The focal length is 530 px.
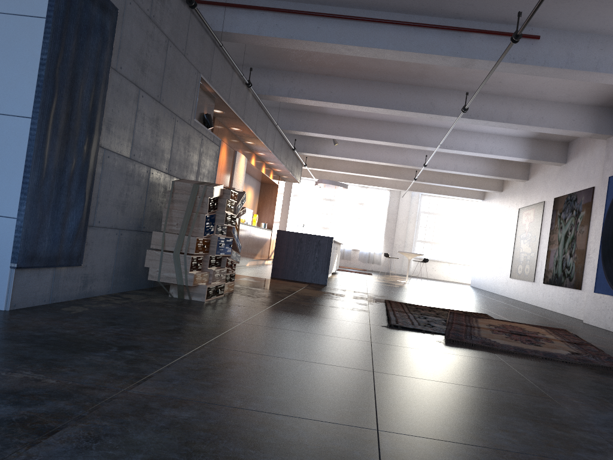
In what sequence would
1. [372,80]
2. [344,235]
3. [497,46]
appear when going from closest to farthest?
[497,46], [372,80], [344,235]

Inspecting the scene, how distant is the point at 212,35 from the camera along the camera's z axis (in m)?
7.04

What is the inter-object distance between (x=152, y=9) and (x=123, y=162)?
156cm

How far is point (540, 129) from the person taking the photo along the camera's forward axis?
990 cm

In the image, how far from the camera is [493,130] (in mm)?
12390

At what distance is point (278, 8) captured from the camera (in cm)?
720

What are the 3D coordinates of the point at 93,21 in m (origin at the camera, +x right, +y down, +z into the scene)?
(-1.86, -1.73, 4.16)

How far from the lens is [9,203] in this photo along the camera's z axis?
12.0 feet

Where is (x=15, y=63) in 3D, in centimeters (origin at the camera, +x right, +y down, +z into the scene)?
(-218, -123, 368)

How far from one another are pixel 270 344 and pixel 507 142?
10525 millimetres

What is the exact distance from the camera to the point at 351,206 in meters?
24.3

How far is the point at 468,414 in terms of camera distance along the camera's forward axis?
264cm

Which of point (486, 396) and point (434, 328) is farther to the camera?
point (434, 328)

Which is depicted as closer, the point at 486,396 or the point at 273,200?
the point at 486,396

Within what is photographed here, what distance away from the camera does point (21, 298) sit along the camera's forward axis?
3806 millimetres

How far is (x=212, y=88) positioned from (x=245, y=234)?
5.75 metres

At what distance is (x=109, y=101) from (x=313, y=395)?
3393mm

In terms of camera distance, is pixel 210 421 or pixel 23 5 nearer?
pixel 210 421

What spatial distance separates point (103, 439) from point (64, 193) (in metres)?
2.85

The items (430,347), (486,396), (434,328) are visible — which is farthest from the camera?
(434,328)

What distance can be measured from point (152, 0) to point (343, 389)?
4359 millimetres

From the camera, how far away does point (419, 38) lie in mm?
7067

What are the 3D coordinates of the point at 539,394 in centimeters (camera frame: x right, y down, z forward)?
(132, 95, 331)
